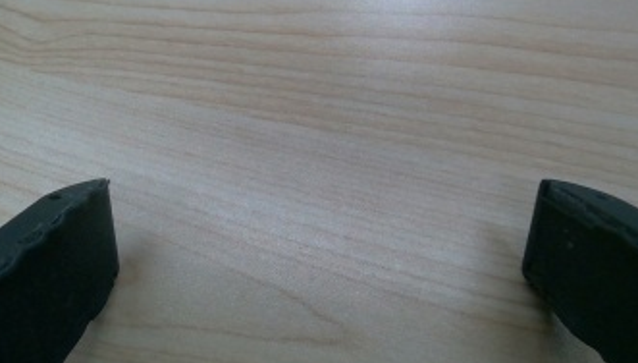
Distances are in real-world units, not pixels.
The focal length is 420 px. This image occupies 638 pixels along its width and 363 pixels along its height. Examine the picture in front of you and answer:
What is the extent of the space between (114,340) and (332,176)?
6.2 centimetres

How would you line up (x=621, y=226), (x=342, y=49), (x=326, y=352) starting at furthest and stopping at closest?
1. (x=342, y=49)
2. (x=326, y=352)
3. (x=621, y=226)

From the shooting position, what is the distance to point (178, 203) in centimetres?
10.1

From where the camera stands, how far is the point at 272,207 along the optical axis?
103mm

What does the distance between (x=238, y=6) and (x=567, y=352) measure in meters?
0.126

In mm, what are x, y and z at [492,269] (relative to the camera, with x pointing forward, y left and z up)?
(101, -40, -20)

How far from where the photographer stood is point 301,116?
11.4 cm

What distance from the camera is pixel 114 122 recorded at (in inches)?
4.31

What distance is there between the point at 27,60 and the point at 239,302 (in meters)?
0.096

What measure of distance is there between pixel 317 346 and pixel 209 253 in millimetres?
32

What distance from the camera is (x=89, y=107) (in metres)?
0.111

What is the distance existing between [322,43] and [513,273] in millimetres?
80

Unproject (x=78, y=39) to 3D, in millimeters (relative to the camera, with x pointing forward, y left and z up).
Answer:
(120, 74, 43)

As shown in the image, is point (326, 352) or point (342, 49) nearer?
point (326, 352)

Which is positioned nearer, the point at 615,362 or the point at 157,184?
the point at 615,362

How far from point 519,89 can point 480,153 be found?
0.026 meters

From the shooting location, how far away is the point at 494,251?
0.103 meters

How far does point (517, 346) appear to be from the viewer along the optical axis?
0.309ft

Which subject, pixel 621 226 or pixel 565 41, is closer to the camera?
pixel 621 226

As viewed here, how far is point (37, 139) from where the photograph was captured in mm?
106

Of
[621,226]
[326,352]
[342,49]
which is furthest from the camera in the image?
[342,49]

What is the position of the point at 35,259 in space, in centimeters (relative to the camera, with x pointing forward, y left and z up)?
(5.9, 4.2, -1.2)

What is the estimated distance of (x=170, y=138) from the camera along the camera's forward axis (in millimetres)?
109
